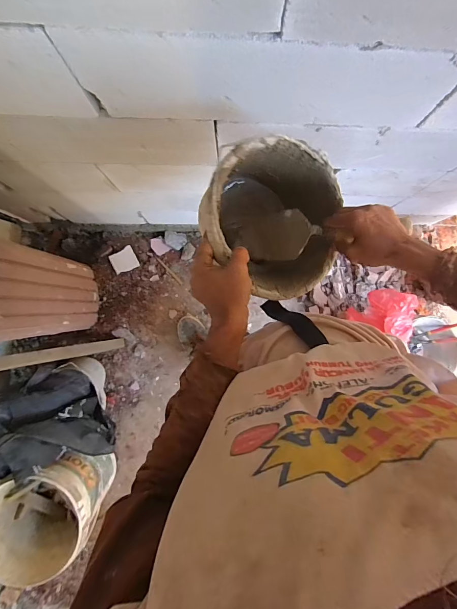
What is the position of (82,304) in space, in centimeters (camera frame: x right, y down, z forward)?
(-51.4, -1.7, 127.2)

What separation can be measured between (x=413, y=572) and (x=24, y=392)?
1.217 meters

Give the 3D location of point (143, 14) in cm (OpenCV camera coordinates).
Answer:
(-10.3, -35.4, 37.7)

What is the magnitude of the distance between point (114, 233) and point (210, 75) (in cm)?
105.4

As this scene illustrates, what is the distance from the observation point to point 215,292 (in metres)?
0.434

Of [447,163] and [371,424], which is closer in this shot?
[371,424]

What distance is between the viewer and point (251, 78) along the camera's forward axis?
1.583 ft

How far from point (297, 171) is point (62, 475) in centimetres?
112.4

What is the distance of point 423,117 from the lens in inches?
21.81

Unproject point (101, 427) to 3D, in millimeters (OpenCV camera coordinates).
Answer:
(-402, 382, 1198)

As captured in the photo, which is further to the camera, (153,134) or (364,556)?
(153,134)

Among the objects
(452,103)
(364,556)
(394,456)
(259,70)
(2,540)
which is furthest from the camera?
(2,540)

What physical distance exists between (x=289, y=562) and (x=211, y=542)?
0.062 meters

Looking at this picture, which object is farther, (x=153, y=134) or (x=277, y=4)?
(x=153, y=134)

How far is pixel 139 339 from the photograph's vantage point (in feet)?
4.661

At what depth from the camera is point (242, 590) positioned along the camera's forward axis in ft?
0.649

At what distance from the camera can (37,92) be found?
1.776 ft

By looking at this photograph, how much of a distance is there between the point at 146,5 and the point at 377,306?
1.032 m

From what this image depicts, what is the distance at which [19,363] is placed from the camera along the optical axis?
3.447ft

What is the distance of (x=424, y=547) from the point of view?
0.561 ft

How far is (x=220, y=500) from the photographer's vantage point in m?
0.266

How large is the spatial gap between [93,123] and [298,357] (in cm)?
57.5

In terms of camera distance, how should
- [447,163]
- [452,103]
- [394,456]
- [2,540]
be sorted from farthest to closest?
[2,540] > [447,163] > [452,103] > [394,456]
